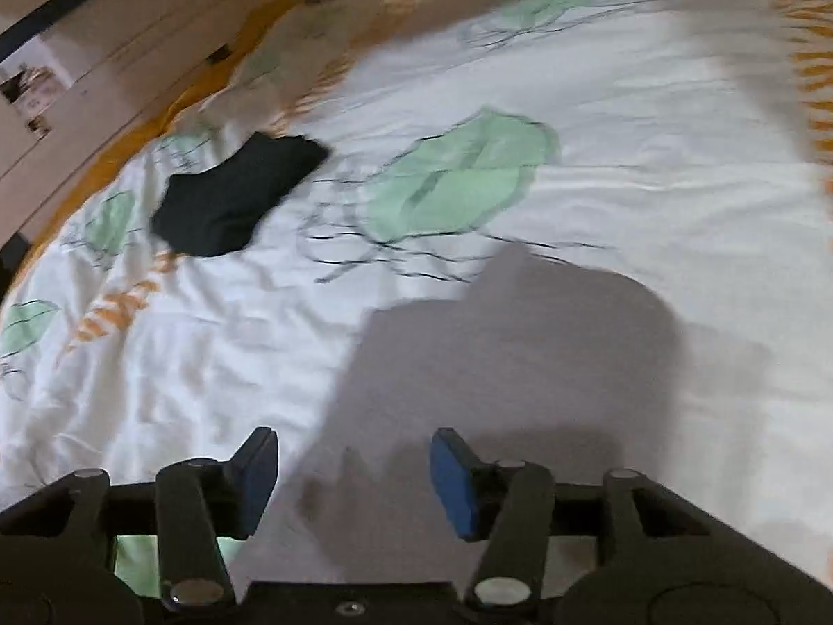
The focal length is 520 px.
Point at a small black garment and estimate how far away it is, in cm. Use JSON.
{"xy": [234, 194], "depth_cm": 68.0}
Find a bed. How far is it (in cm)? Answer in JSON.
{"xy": [659, 94], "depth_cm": 43.1}
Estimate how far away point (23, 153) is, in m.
0.923
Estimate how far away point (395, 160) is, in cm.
62.4
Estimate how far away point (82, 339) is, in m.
0.636
